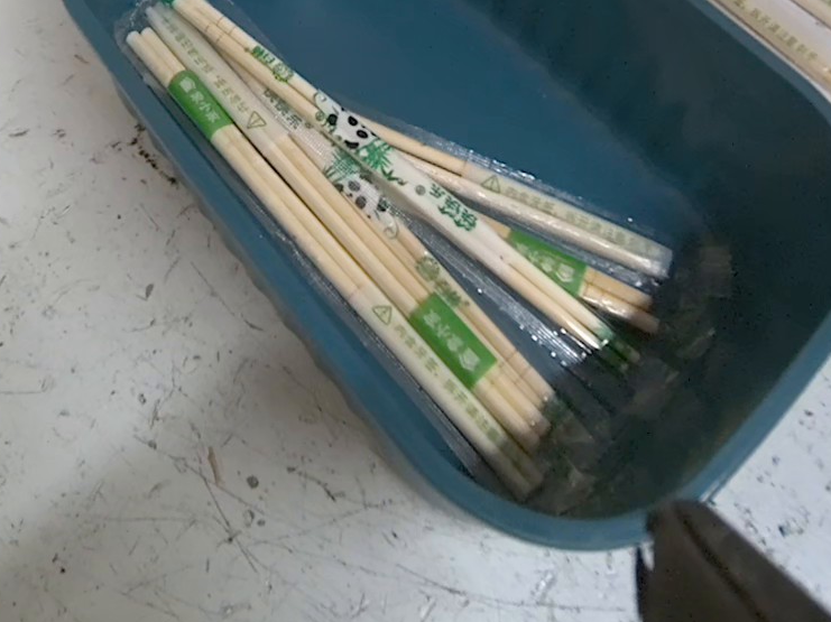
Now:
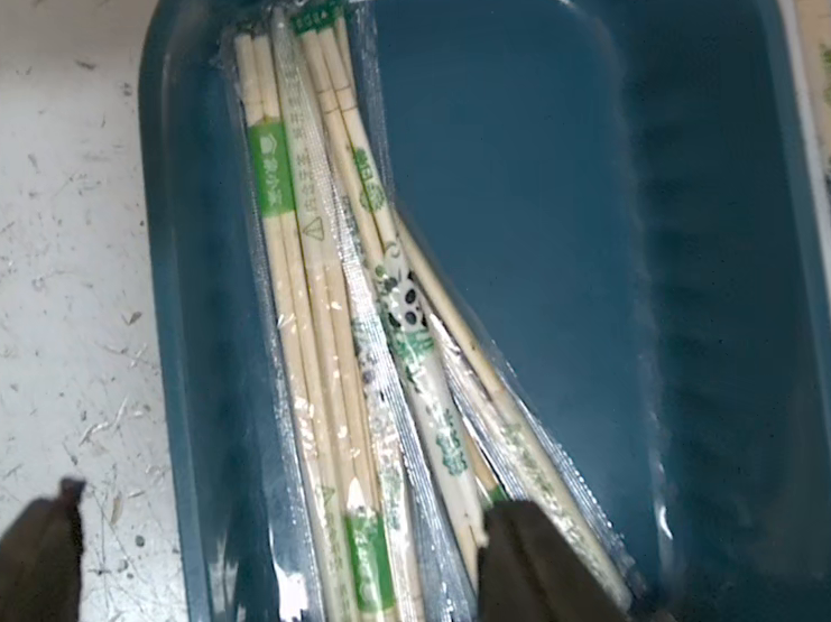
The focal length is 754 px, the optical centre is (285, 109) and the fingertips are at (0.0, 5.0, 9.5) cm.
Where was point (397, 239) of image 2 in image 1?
[318, 90]
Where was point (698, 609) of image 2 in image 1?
[717, 216]
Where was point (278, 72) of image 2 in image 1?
[168, 41]
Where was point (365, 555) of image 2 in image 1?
[446, 331]
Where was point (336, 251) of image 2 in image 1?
[280, 128]
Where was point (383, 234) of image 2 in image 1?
[306, 92]
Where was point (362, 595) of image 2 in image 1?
[465, 370]
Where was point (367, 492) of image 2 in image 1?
[414, 288]
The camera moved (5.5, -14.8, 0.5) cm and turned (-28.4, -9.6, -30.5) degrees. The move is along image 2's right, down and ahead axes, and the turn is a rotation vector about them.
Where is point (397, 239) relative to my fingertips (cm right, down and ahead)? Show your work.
In image 1: (318, 90)
Lens distortion: small
Without the rotation = (318, 90) rotated by (28.4, 9.6, 30.5) degrees = (573, -247)
Disparity in y = -247 - 239 = -486 px
Pixels from centre = -247 - 109 = -356 px
Depth = (focal length × move down - pixels from centre × move ahead) / disparity = (754 × (-14.8) - (-356) × 0.5) / (-486) = (-11159.2 - (-178)) / (-486) = -10981.2 / (-486) = 22.6 cm
Right of the camera ≈ 3.4 cm
Down from the camera ≈ 3.6 cm
From the fingertips = (right, down, depth) - fingertips = (3.4, 3.6, 22.6) - (0.0, 5.0, 9.5) = (3.4, -1.4, 13.1) cm
Would closing now pinch that exact spot? no
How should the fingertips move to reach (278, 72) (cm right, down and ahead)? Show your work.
In image 1: (168, 41)
Lens distortion: small
Without the rotation = (168, 41) rotated by (28.4, 9.6, 30.5) degrees = (454, -398)
Disparity in y = -398 - 72 = -470 px
Pixels from centre = -398 - 109 = -507 px
Depth = (focal length × move down - pixels from centre × move ahead) / disparity = (754 × (-14.8) - (-507) × 0.5) / (-470) = (-11159.2 - (-253.5)) / (-470) = -10905.7 / (-470) = 23.2 cm
Right of the camera = (x - centre x) × depth / focal length = (278 - 285) × 23.2 / 754 = -0.2 cm
Down from the camera = (y - centre y) × depth / focal length = (72 - 109) × 23.2 / 754 = -1.1 cm
From the fingertips = (right, down, depth) - fingertips = (-0.2, -1.1, 23.2) - (0.0, 5.0, 9.5) = (-0.2, -6.1, 13.7) cm
Would closing now pinch that exact spot? no
